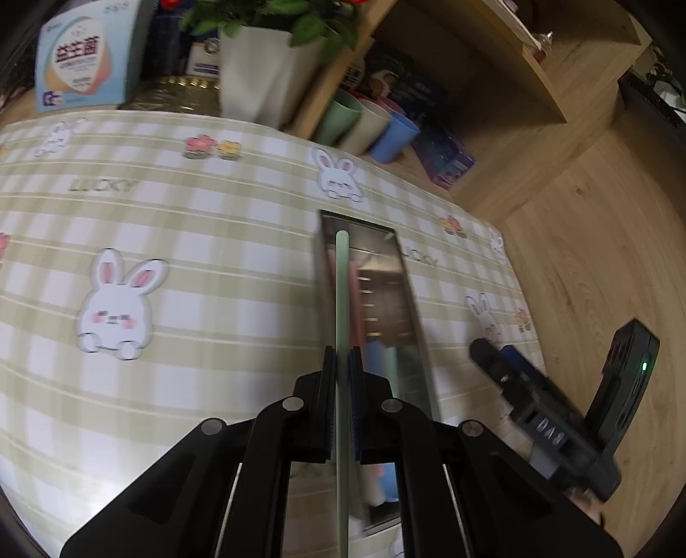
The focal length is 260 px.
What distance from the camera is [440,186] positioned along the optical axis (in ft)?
1.964

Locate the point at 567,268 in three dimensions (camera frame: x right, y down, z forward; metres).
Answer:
(0.500, -0.039, 0.423)

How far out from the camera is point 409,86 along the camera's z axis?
1.653ft

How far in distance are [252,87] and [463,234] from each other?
18.00 inches

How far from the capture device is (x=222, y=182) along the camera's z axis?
0.855ft

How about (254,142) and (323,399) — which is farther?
(254,142)

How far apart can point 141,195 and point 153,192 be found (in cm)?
1.4

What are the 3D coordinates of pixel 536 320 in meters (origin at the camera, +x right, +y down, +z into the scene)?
(0.447, 0.080, 0.481)

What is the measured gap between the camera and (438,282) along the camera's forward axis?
35.7 centimetres

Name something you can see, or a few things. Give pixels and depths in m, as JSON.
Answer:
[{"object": "green stick utensil", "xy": [343, 301], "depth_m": 0.140}]

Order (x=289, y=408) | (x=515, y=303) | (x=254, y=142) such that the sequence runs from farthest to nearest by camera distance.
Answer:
(x=515, y=303), (x=254, y=142), (x=289, y=408)

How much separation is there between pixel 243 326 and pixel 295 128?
1.093 feet

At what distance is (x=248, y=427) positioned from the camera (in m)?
0.073

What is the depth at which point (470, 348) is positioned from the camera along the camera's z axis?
171 millimetres

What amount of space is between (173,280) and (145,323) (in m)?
0.044

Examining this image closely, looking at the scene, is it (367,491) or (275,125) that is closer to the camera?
(367,491)

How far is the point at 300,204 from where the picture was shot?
299mm

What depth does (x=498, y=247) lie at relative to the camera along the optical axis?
0.558 metres
